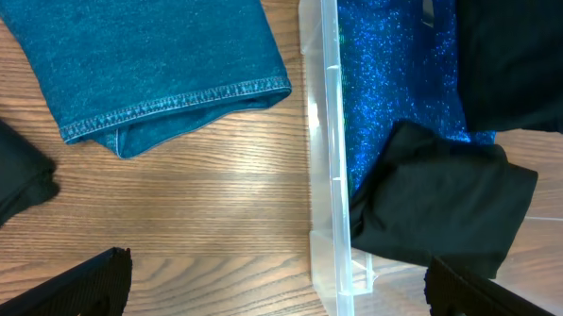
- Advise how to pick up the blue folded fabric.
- Grip through all its layers at the folded edge and lift slowly so that it doesn't come unfolded.
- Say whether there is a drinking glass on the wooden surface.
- No, there isn't.
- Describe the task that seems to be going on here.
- Folded cloths or garments seem to be being sorted or packed into a clear plastic bin.
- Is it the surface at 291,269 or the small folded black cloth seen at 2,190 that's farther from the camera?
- The surface at 291,269
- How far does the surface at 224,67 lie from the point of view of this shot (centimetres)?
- 28.5 cm
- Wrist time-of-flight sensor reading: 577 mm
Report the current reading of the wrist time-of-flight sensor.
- The wrist time-of-flight sensor reads 577 mm.
